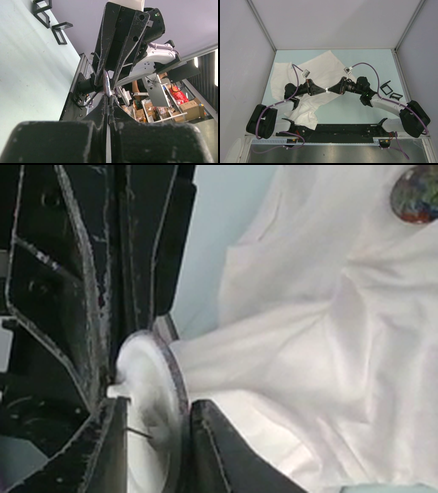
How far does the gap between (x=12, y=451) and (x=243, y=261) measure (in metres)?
0.361

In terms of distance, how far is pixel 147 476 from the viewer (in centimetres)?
14.7

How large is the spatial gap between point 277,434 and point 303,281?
4.74 inches

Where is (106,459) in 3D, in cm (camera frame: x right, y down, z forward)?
(-1.8, 2.1, 10.4)

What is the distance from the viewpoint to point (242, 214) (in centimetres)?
58.5

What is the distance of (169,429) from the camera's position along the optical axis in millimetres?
141

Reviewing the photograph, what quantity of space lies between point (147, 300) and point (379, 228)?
0.936 ft

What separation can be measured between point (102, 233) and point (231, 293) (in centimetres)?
35.3

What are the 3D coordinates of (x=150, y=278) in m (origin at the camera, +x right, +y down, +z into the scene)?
(-0.020, -0.014, 0.186)

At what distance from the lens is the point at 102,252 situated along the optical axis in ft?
0.606

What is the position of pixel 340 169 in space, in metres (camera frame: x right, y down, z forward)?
(0.089, -0.118, 0.501)

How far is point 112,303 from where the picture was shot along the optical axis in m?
0.179

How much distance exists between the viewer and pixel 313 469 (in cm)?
38.9

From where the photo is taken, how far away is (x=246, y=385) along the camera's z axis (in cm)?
47.1

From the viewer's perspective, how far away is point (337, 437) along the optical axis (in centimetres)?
38.6

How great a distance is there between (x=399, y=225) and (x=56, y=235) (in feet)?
0.877

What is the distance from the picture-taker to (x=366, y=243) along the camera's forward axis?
43.9 cm
